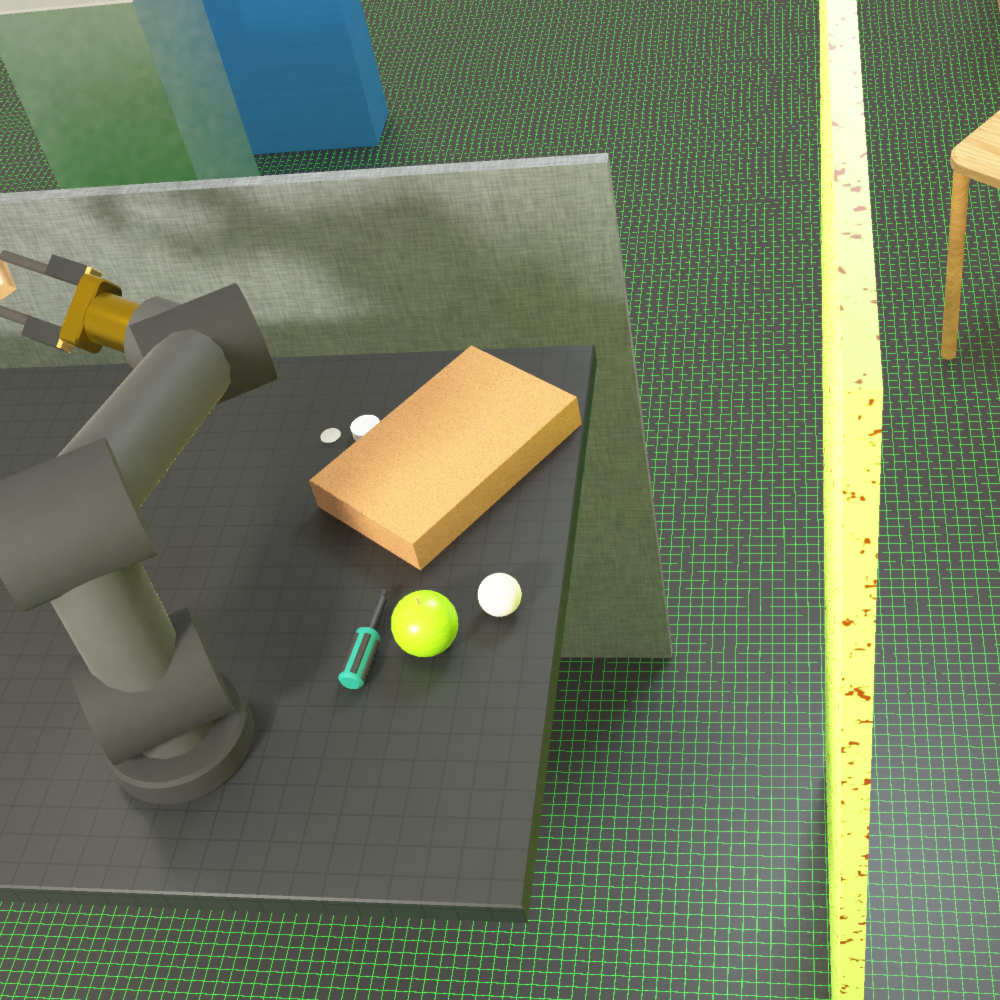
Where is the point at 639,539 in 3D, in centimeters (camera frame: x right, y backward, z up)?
(21.6, -228.5, -6.1)

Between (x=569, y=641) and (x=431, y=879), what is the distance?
1.239 meters

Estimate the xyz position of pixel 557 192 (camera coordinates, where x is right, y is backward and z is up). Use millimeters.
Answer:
(71, -1829, 381)

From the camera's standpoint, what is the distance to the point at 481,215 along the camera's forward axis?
6.134 ft

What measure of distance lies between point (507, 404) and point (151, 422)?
43.7 centimetres

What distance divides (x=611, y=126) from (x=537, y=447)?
7.311ft

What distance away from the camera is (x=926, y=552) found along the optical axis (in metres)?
2.561

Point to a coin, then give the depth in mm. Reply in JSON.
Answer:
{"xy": [330, 435], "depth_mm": 1685}

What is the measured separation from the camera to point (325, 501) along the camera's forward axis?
158.6 centimetres

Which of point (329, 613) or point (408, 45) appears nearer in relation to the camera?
point (329, 613)

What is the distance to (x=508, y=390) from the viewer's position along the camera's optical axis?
1.627 m

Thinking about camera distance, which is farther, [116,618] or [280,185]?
[280,185]

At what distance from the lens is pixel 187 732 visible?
4.443ft

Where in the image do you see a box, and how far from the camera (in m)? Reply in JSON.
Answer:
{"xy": [446, 455], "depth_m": 1.573}

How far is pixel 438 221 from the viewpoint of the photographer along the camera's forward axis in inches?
74.22

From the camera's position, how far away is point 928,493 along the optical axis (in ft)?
8.702

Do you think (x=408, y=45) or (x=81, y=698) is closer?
(x=81, y=698)

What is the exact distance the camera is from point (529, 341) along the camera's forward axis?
201.5 centimetres

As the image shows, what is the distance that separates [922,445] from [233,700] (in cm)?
171.3
